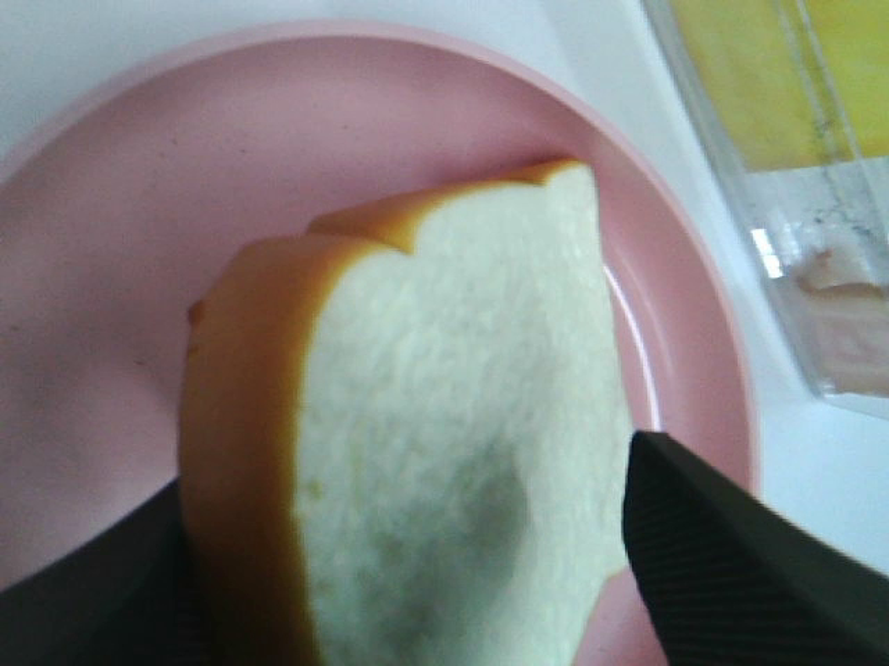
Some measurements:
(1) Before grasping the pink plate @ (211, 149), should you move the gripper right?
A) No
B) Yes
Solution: A)
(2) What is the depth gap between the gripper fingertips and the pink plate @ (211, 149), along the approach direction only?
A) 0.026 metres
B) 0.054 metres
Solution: B)
